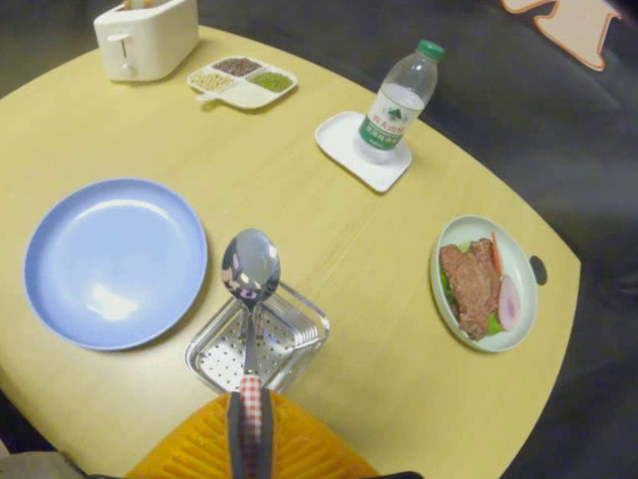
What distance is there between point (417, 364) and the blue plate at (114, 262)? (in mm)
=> Just about 375 mm.
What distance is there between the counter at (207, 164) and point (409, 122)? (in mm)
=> Just about 278 mm.
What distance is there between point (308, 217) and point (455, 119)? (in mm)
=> Just about 430 mm.
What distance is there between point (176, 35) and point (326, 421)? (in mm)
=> Just about 684 mm.
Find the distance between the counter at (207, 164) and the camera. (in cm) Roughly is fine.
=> 41 cm, roughly.
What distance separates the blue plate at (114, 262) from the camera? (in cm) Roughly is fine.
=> It's about 31 cm away.
